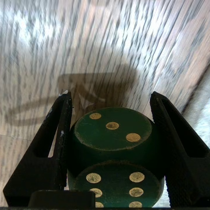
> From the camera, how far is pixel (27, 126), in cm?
About 17 centimetres from the camera.
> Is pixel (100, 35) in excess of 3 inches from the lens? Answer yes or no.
Yes
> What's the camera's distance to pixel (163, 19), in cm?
About 14 centimetres from the camera.
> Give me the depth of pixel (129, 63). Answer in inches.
Close to 6 inches.
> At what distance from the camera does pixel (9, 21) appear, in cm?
About 13 centimetres from the camera.
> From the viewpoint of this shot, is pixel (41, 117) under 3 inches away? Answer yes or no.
No
